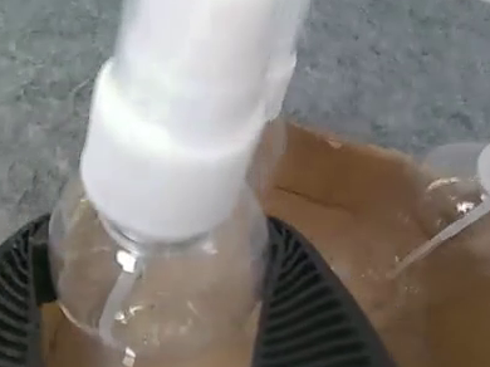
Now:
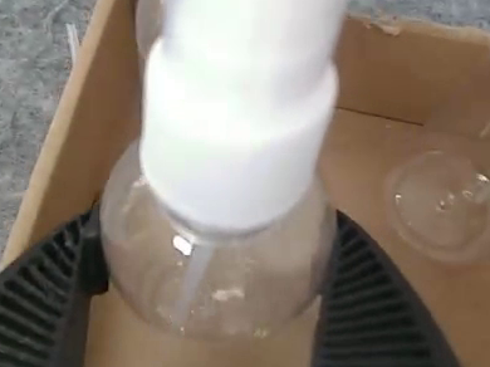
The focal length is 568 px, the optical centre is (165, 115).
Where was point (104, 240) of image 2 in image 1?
moved
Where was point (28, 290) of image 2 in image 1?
on the gripper
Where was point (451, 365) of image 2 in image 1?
on the gripper
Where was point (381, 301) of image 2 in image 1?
on the gripper
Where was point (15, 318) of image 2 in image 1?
on the gripper
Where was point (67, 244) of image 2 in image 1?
on the gripper
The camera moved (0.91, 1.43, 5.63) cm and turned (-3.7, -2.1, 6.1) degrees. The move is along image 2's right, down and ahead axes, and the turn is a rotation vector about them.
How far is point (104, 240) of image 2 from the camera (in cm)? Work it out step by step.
Match in image 1: it moved, so can't triangulate
Estimated depth ≈ 11.1 cm
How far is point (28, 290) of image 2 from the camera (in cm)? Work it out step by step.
Match in image 1: it moves with the camera, so can't triangulate
Estimated depth ≈ 9.6 cm
